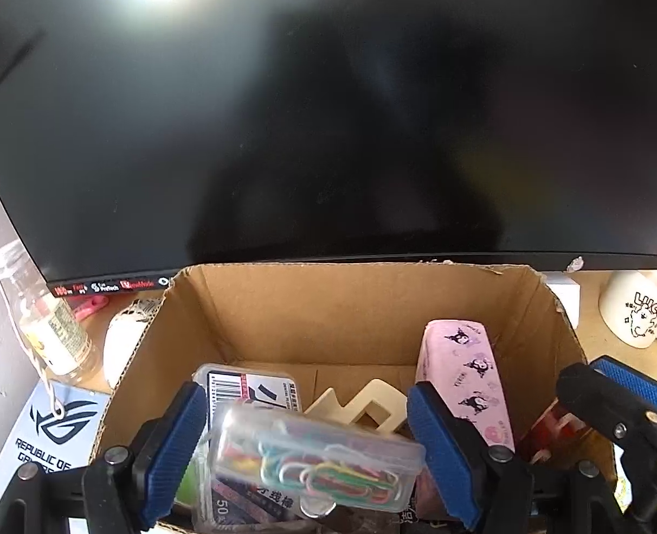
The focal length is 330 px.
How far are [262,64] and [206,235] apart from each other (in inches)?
4.25

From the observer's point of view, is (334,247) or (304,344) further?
(304,344)

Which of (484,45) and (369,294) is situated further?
(369,294)

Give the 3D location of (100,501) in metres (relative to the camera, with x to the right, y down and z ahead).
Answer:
(-0.049, 0.049, 0.046)

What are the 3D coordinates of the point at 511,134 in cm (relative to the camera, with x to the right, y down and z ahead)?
(10.4, -7.7, 15.9)

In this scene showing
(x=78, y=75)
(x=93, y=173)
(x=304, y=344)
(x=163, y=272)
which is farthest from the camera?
(x=304, y=344)

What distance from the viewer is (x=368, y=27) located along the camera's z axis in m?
0.126

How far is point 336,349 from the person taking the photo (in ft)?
0.816

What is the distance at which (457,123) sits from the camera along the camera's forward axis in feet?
0.516

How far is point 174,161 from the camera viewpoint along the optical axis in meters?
0.164

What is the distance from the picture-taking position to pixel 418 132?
16.2 cm

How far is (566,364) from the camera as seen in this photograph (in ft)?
0.473

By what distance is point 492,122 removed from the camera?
6.13 inches

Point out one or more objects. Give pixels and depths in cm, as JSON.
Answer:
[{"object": "black monitor", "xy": [339, 107], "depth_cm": 15.2}, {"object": "pink case", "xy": [469, 373], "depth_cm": 16.0}, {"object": "cardboard box", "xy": [366, 313], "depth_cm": 22.3}]

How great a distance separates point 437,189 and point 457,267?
50 millimetres

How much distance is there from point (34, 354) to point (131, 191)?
0.222 metres

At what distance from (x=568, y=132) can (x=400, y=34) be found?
0.118 m

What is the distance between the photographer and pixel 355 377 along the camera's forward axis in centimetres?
25.3
